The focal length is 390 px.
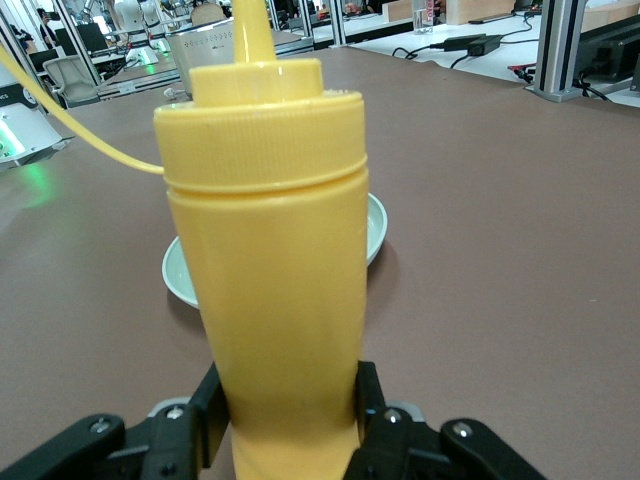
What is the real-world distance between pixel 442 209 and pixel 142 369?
11.50 inches

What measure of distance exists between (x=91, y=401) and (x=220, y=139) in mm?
259

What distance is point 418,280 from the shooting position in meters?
0.30

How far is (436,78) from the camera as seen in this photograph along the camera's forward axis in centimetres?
82.4

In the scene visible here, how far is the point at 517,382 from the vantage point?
0.692ft

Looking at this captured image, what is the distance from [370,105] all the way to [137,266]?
1.729ft

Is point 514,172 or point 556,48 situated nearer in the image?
point 514,172

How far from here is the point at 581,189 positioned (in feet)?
1.19

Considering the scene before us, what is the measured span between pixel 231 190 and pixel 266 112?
1.6cm

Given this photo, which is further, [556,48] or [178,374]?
[556,48]

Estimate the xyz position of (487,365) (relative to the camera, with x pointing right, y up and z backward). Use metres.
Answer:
(0.096, -0.072, -0.224)

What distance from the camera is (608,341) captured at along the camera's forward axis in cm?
22.2

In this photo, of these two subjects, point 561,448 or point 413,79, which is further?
point 413,79

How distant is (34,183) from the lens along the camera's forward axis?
2.330 ft

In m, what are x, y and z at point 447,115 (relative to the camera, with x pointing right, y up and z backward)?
(0.198, 0.200, -0.610)

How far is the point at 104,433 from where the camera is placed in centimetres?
10.5

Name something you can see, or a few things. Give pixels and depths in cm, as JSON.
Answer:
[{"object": "bottle", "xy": [266, 260], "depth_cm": 8.2}]

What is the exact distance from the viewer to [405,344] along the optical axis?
0.813ft
